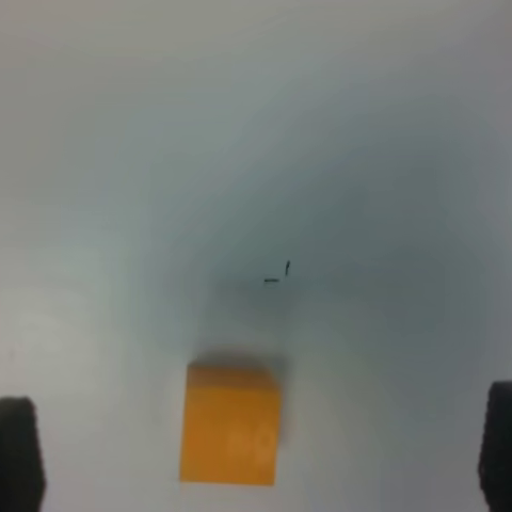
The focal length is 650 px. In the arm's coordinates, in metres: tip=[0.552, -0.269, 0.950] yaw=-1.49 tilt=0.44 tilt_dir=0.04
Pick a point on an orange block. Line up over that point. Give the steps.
Orange block: pixel (233, 408)
Spot straight below the gripper: (218, 334)
Gap right in the picture ≈ 0.006 m
Gap up in the picture ≈ -0.028 m
Picture right, in the arm's axes = (cos(yaw), sin(yaw)) = (cos(-1.49), sin(-1.49)) = (0.081, -0.997)
Picture up, in the arm's axes = (-sin(yaw), cos(yaw)) = (0.997, 0.081)
Move = gap right × picture right + gap up × picture up = 0.006 × (0.081, -0.997) + (-0.028) × (0.997, 0.081) = (-0.027, -0.008) m
New position = tip + move = (0.552, -0.269) + (-0.027, -0.008) = (0.525, -0.277) m
Length of the move = √((-0.027)² + (-0.008)²) = 0.028 m
Lined up before the move (within 0.02 m)? 0.028 ≥ 0.02, so no
